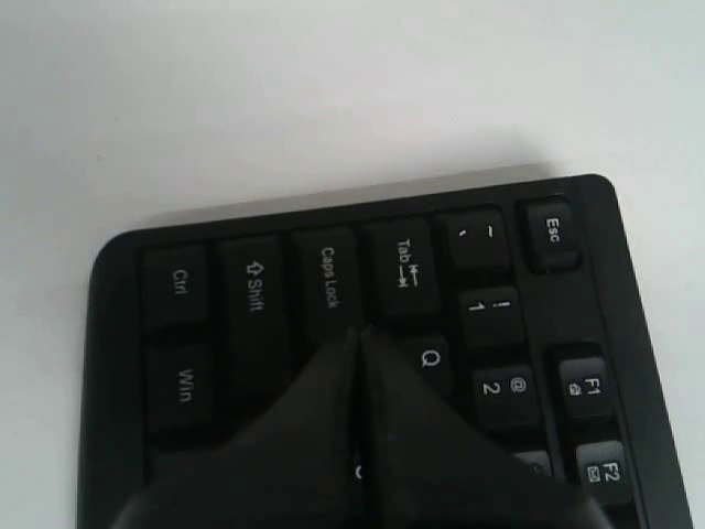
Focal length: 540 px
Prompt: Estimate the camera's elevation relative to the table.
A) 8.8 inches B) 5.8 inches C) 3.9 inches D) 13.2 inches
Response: B)

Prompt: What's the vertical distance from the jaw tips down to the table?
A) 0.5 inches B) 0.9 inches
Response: B)

